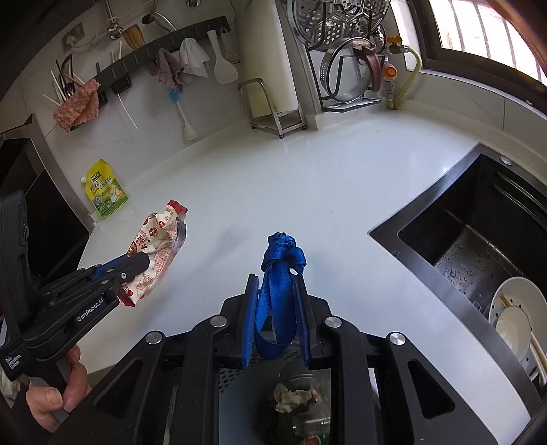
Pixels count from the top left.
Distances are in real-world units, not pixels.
The estimated distance from the spot at pixel 360,152 to the spot at pixel 235,101 is 47.0 centimeters.
The real-world distance between the spot at pixel 442,280 and the spot at pixel 345,246 is approximately 11.0 centimeters.
The distance between the lens and the spot at pixel 235,101 is 58.5 centimeters.
Relative to the camera, the spot at pixel 436,263 sits at a depth of 17.4 centimeters.
